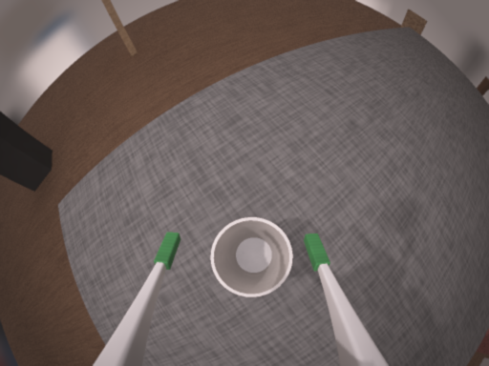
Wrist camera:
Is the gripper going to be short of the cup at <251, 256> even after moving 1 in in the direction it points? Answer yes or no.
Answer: yes
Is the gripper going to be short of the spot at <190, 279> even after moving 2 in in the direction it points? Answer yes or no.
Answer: yes
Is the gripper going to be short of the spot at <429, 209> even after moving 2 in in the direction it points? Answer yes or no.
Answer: yes
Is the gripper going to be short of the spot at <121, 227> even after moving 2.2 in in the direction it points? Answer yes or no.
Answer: yes
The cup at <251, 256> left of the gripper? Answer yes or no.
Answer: no
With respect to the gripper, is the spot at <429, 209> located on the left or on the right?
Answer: right
